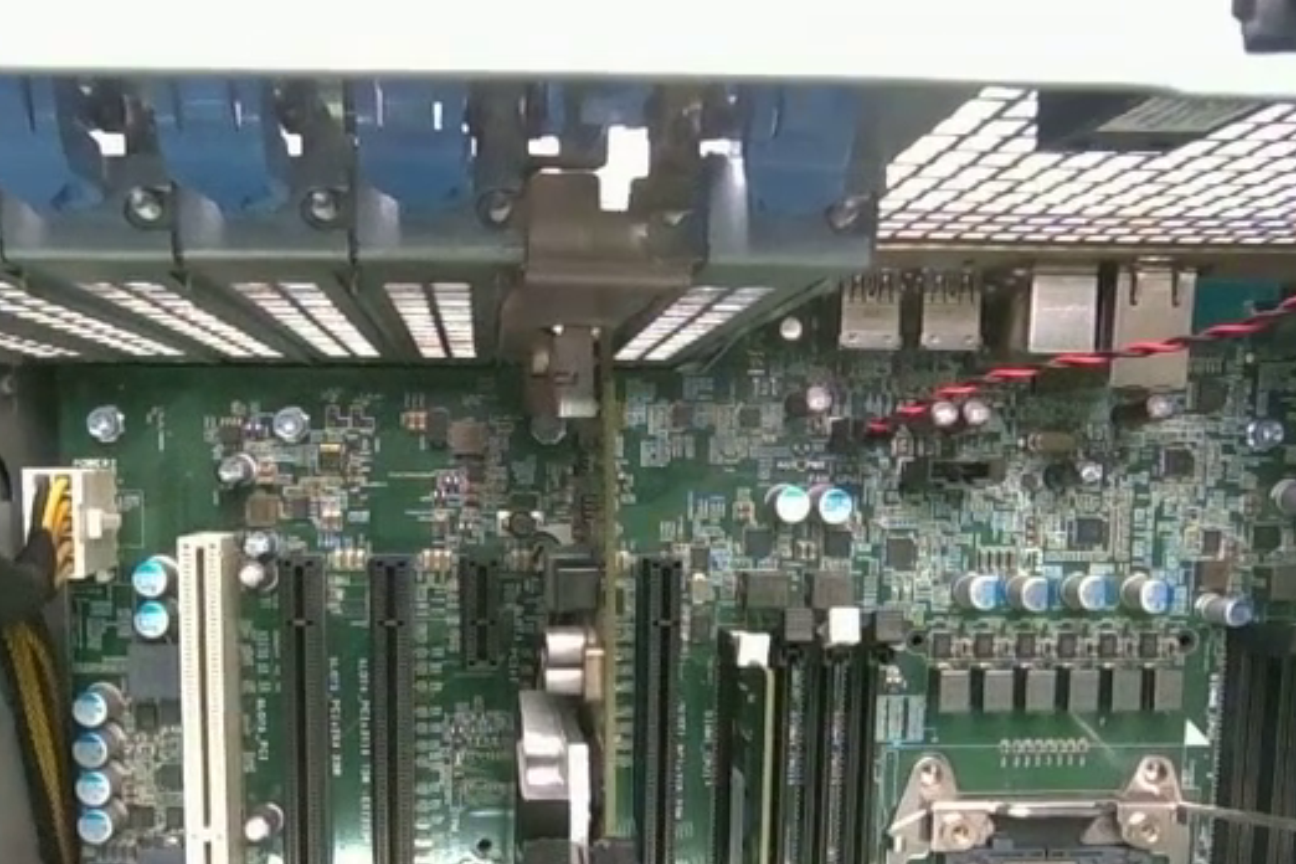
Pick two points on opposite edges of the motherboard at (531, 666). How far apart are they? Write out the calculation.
Real size ≈ 27.6 cm
Edges: (71, 649), (1222, 693)
Size in pixels = √((1222 − 71)² + (693 − 649)²) = 1152 px
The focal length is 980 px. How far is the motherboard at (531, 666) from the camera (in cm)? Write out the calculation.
Depth = focal length × real size ÷ size in pixels = 980 × 27.6 ÷ 1152 = 23.5 cm
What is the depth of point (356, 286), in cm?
13.0
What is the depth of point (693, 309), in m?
0.148
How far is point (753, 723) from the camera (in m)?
0.213
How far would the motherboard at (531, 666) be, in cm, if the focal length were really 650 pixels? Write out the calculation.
Depth = focal length × real size ÷ size in pixels = 650 × 27.6 ÷ 1152 = 15.6 cm
